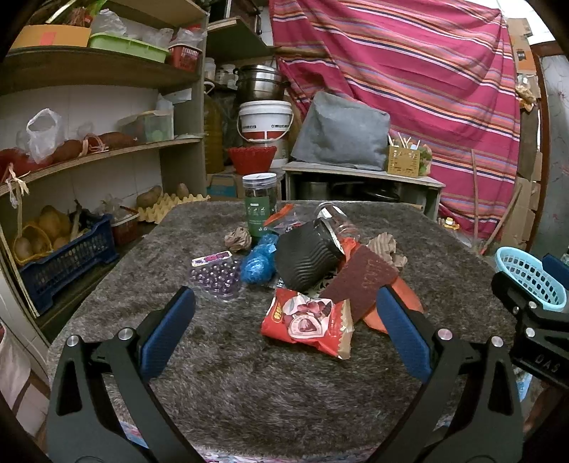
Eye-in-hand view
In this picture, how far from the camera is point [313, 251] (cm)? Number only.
24.6
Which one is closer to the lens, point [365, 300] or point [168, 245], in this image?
point [365, 300]
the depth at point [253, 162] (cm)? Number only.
94.6
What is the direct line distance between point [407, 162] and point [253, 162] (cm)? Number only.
70.1
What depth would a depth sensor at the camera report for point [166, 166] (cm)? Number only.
93.3
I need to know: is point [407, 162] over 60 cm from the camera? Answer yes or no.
Yes.
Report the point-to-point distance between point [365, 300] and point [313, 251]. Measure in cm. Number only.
8.2
